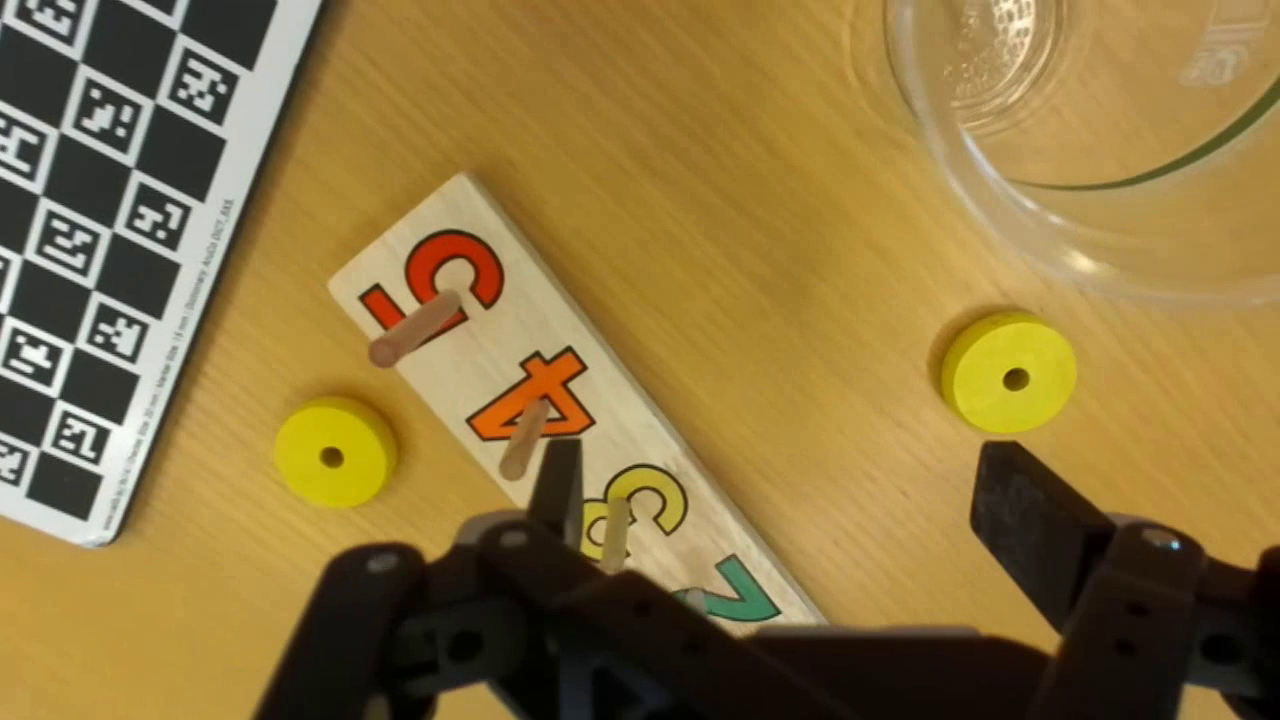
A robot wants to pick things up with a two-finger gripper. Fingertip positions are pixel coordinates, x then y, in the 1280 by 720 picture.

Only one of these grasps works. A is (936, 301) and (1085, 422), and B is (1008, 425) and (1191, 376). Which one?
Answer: A

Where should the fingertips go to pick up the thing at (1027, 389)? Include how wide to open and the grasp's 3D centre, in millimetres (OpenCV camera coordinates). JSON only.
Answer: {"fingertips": [[894, 339], [1113, 398]], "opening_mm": 70, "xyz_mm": [109, 1, 222]}

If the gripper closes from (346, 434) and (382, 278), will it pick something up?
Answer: No

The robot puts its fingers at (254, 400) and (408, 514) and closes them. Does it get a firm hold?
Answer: Yes

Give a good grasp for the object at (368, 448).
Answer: [[270, 387], [411, 504]]

